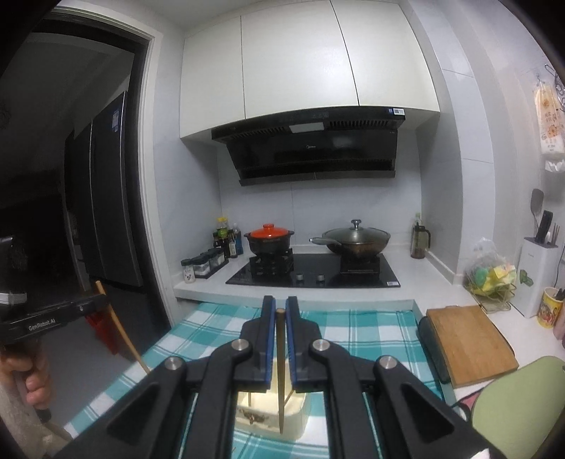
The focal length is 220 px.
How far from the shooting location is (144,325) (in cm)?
101.5

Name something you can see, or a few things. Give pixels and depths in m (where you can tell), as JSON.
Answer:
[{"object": "green mat", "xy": [515, 403]}, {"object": "wooden cutting board", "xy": [465, 343]}, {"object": "black hob", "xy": [310, 274], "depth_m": 0.975}, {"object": "dark fridge", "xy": [106, 197], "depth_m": 0.878}, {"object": "dark chopstick", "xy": [280, 373]}, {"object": "orange-lidded pot", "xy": [271, 238], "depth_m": 0.999}]

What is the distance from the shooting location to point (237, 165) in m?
1.13

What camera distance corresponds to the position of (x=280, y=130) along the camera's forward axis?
927mm

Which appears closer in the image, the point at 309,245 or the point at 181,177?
the point at 181,177

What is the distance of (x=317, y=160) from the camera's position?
3.406 ft

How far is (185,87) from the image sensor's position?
863 millimetres

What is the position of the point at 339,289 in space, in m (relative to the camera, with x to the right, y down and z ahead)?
(0.237, 0.176, 0.812)

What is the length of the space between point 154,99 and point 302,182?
93.6cm

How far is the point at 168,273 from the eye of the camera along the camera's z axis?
0.91 m

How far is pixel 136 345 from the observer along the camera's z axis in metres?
1.15

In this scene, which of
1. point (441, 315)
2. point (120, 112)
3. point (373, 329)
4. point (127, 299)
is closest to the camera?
point (441, 315)

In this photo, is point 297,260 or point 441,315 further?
point 297,260

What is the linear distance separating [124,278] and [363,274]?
1242 mm

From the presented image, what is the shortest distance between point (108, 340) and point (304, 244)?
6.037ft

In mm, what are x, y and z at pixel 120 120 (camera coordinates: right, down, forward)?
(-793, -618, 732)

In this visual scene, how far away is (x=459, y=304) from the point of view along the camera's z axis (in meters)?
0.53

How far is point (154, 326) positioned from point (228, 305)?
0.53 m
